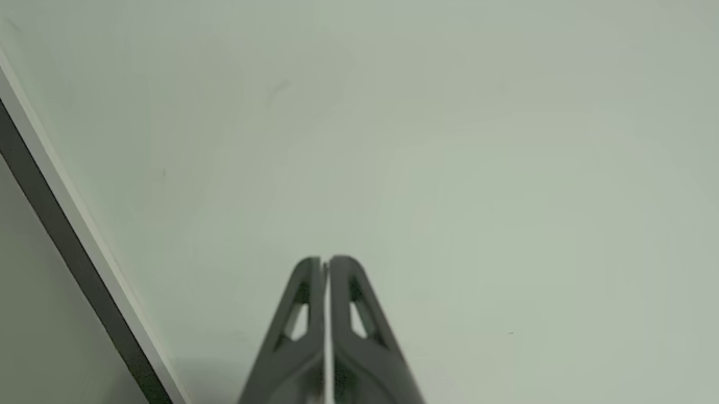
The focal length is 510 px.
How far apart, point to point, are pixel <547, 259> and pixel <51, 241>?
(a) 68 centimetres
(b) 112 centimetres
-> a
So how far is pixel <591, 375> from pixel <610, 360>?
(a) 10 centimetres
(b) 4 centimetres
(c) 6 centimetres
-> b
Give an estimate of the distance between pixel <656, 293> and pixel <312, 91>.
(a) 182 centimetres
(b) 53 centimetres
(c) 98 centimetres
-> b
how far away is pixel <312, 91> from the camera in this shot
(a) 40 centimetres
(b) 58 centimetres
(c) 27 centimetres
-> b
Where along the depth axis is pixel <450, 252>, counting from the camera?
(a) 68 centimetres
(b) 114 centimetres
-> a
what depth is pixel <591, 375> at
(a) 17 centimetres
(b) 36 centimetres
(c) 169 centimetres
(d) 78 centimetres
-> d
